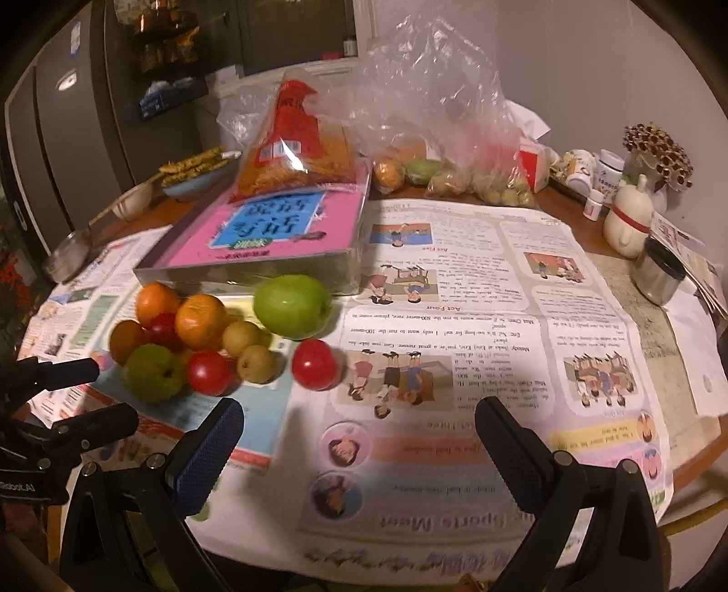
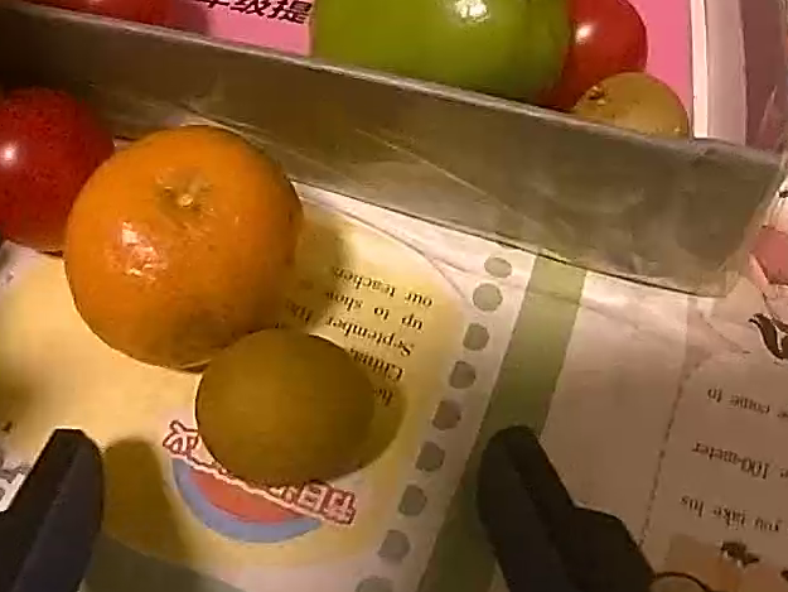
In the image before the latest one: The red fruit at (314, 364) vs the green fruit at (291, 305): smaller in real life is the red fruit.
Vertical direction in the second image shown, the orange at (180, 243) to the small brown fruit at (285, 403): down.
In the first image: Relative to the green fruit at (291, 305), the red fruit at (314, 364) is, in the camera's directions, 1.7cm right, 3.2cm down and 1.8cm back.
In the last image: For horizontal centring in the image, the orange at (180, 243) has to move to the right.
